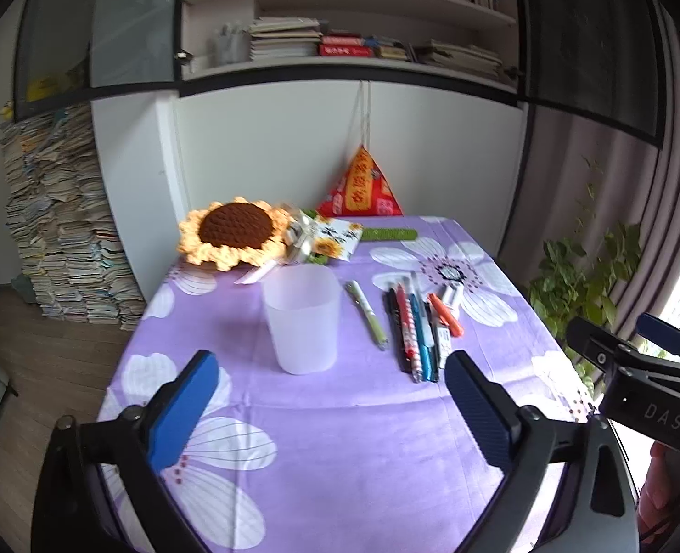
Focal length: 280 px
How far away from the viewer does the purple flowered tablecloth near (334, 433) sit? Use cm.
23.2 centimeters
Give me the depth of the frosted plastic cup near (301, 318). Use cm.
23.6 centimeters
Quick one: depth of point (341, 425)? Use cm.
23.9 centimeters
